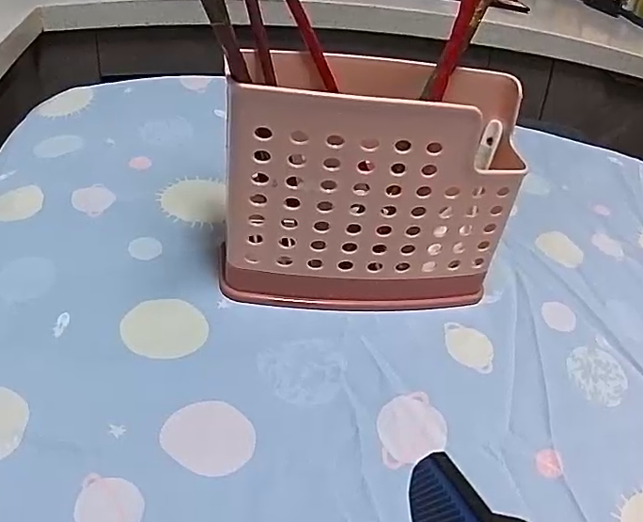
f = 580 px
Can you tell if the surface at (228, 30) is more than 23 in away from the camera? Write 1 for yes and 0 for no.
0
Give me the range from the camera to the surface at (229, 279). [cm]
The camera is 37 cm from the surface at (229, 279).
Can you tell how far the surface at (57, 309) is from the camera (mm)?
Depth: 338 mm.
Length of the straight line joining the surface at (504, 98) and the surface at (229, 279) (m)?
Approximately 0.22 m.
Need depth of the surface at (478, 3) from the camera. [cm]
32 cm, roughly.
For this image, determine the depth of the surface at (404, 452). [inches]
Roughly 12 in from the viewpoint.
